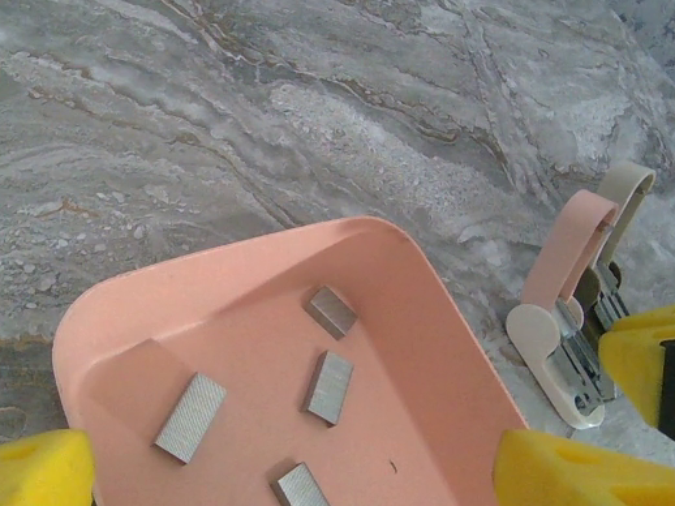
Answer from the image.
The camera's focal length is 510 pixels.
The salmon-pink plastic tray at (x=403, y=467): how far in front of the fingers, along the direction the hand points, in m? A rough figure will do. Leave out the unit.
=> 0.07
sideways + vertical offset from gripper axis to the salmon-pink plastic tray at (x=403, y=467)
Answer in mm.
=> 42 right / 79 down
